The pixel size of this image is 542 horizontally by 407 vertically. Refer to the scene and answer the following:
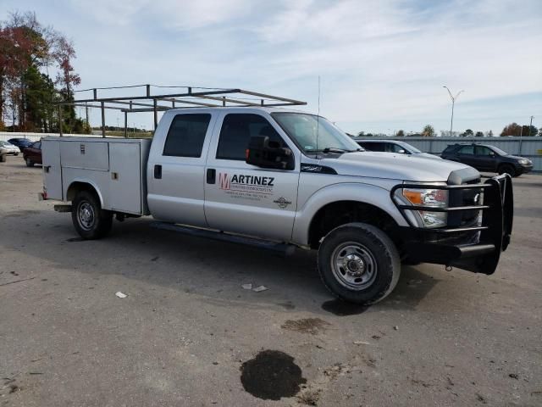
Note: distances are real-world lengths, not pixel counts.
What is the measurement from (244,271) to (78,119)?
1801 inches

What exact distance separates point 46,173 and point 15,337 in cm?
450

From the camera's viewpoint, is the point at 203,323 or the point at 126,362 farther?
the point at 203,323

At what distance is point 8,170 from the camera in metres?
20.5

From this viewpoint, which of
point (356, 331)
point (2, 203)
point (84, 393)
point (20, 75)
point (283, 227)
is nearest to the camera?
point (84, 393)

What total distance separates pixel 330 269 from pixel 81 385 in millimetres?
2524

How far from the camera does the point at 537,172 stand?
28.7 metres

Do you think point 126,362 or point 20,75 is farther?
point 20,75

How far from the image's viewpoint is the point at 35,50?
5397 centimetres

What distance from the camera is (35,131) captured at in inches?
2202

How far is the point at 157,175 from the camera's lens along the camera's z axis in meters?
5.89

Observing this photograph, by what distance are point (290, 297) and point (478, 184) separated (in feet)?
7.33

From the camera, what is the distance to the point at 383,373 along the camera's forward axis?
3.14 metres

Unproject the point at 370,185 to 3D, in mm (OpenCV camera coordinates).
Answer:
(980, -179, 4262)

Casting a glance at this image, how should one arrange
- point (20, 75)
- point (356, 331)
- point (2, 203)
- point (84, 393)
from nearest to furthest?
point (84, 393) < point (356, 331) < point (2, 203) < point (20, 75)

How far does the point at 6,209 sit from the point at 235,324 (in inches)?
330

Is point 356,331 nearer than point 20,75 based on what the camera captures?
Yes

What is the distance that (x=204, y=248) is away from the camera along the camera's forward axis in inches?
262

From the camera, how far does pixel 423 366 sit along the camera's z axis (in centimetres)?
324

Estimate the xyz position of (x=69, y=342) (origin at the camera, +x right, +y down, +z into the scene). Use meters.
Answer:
(-1.64, 1.13, 3.53)

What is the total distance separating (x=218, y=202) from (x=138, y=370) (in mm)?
2563

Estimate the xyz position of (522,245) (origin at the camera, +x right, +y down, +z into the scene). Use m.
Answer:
(4.16, 0.69, 7.15)

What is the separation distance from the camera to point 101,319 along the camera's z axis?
3.97m
